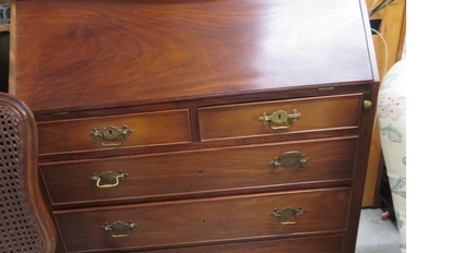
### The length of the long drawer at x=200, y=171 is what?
Approximately 84.0 centimeters.

